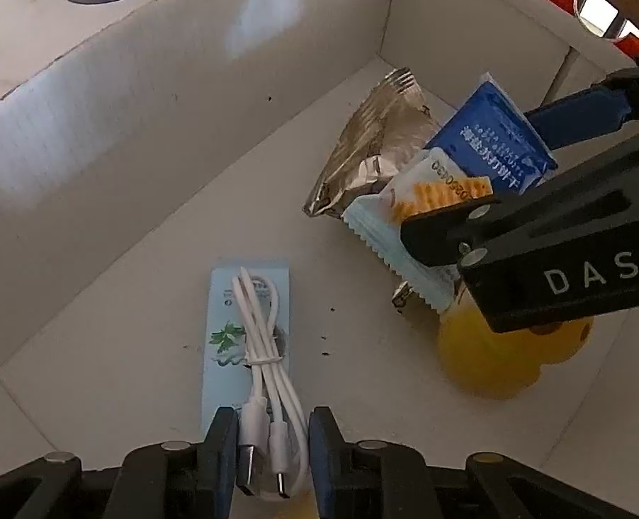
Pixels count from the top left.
[request] i need the depth for the light blue packet @ 222,318
[A] 18.5 cm
[B] 5.1 cm
[C] 9.7 cm
[reply] A
[request] i need the depth for the yellow duck toy @ 498,361
[A] 31.7 cm
[B] 9.8 cm
[C] 17.7 cm
[D] 57.0 cm
[reply] C
[request] i need the depth for the white cardboard box @ 137,106
[A] 17.9 cm
[B] 27.6 cm
[reply] A
[request] i need the depth for the surface at 198,431
[A] 28.0 cm
[B] 39.9 cm
[C] 19.7 cm
[reply] C
[request] i need the depth for the surface at 538,98
[A] 24.3 cm
[B] 34.4 cm
[reply] A
[request] i need the depth for the surface at 143,360
[A] 45.1 cm
[B] 20.8 cm
[reply] B
[request] Is the surface at 154,19 further away from the camera than the surface at 472,192?
[A] No
[B] Yes
[reply] A
